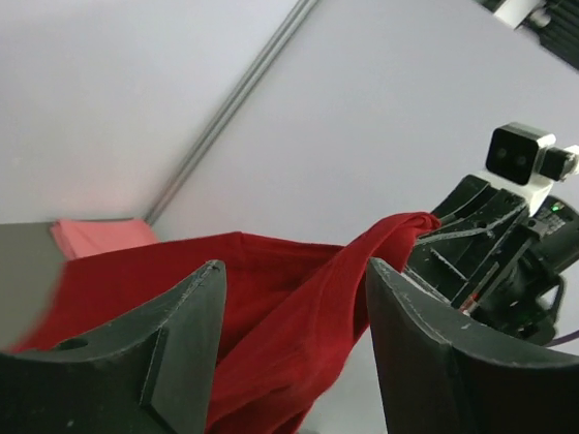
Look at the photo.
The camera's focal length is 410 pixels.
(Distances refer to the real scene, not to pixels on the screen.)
Straight-line distance, pixel (478,301) to pixel (144,395): 29.8 centimeters.
Straight-line distance, pixel (148,115) to pixel (329,131): 40.6 centimeters.
Straight-line distance, pixel (203,408) to pixel (60,6): 68.4 centimeters.
Relative to the camera, pixel (144,395) sits at a depth of 7.2 centimeters.
